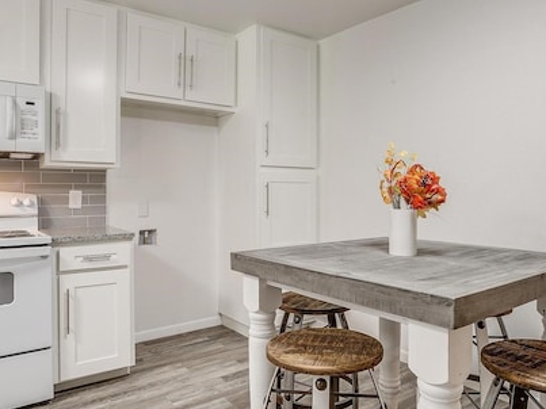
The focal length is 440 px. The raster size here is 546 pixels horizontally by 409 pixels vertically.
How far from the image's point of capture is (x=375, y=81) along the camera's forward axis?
3076mm

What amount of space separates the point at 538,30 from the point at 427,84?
2.23 feet

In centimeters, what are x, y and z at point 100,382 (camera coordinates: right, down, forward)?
(-102, 106, 269)

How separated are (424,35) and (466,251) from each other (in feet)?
5.11

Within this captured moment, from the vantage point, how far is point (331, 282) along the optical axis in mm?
1382

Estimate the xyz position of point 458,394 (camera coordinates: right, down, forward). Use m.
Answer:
(0.49, 0.50, 1.14)

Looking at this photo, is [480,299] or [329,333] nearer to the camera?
[480,299]

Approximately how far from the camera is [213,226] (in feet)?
12.2

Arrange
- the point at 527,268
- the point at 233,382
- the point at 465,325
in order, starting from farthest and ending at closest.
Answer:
1. the point at 233,382
2. the point at 527,268
3. the point at 465,325

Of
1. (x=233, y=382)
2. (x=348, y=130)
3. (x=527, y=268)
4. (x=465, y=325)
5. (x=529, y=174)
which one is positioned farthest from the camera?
(x=348, y=130)

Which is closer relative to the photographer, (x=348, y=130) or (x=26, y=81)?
(x=26, y=81)

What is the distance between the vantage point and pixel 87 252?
102 inches

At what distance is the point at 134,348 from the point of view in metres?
2.99

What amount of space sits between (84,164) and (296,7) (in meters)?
1.70

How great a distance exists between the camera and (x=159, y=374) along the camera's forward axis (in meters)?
2.79

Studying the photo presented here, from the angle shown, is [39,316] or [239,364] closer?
[39,316]

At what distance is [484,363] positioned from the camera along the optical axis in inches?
52.3

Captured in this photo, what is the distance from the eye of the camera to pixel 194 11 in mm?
2986

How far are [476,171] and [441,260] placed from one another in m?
1.09

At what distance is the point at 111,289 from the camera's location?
267cm

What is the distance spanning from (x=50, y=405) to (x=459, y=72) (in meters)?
2.95

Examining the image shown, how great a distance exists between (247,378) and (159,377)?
0.55m

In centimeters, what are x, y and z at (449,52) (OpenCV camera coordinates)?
(107, -92, 262)
